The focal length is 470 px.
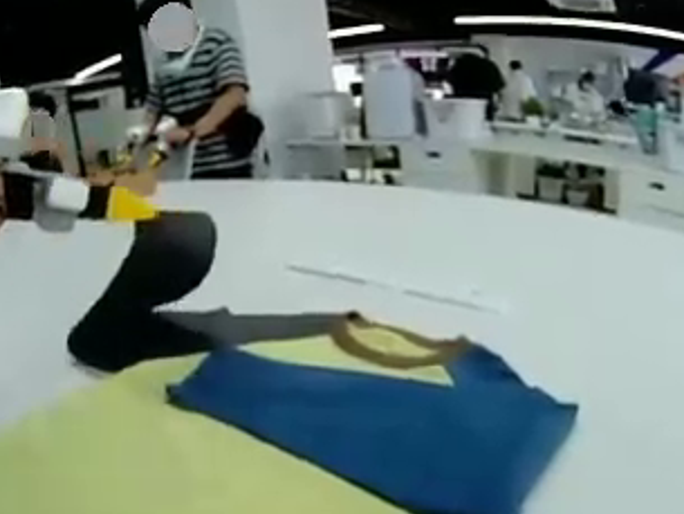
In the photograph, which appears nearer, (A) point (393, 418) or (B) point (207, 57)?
(A) point (393, 418)

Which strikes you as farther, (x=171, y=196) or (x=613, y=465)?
(x=171, y=196)

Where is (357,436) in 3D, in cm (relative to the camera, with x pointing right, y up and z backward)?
(1.4, -11.9, -30.5)

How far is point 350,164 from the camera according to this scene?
3323 mm

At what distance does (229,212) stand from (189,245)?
69.8 cm

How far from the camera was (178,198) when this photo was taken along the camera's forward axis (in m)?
1.271

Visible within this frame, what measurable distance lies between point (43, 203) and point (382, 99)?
2.409 metres

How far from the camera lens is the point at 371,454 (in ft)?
0.945

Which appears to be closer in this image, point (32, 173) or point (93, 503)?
point (93, 503)

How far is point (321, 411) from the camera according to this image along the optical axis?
0.330 m

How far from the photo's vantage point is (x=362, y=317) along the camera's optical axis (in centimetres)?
48.3

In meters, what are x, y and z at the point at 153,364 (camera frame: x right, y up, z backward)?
(-0.171, -0.098, -0.402)

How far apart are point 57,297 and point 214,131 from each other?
3.999ft

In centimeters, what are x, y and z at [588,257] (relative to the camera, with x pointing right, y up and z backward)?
(38.9, 1.5, -67.3)

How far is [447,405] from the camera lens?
0.335 metres

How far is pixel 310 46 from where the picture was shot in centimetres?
317.3

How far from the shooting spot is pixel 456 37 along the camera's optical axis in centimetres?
620.7

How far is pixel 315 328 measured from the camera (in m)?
0.467

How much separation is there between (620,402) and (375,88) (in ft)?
7.866

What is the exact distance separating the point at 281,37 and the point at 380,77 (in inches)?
34.88

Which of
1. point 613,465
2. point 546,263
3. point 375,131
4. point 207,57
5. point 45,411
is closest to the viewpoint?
point 613,465

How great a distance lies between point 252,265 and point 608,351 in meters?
0.478

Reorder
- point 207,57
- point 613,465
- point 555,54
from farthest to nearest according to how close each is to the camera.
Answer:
point 555,54 > point 207,57 > point 613,465
